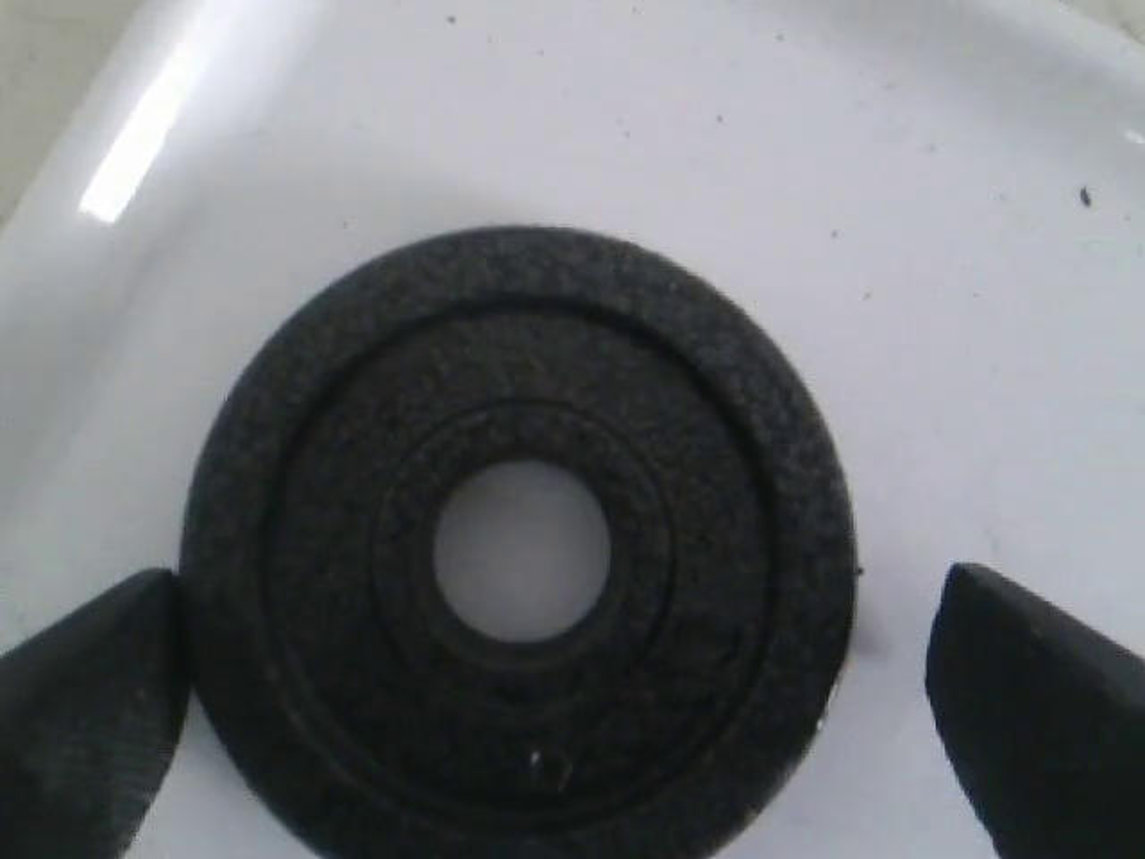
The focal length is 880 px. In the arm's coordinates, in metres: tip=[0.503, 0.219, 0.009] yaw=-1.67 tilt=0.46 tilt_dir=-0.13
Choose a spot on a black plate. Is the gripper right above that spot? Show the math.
Black plate: at (521, 548)
Spot straight below the gripper: (565, 625)
Error right in the picture ≈ -0.007 m
Error up in the picture ≈ 0.009 m
Picture right, in the arm's axes = (cos(yaw), sin(yaw)) = (cos(-1.67), sin(-1.67)) = (-0.099, -0.995)
Picture up, in the arm's axes = (-sin(yaw), cos(yaw)) = (0.995, -0.099)
Move = error right × picture right + error up × picture up = -0.007 × (-0.099, -0.995) + 0.009 × (0.995, -0.099) = (0.010, 0.006) m
Target = tip + move = (0.503, 0.219) + (0.010, 0.006) = (0.513, 0.225) m
Distance to move = √(0.010² + 0.006²) = 0.012 m
Lined up (within 0.02 m)? 0.012 < 0.02, so yes
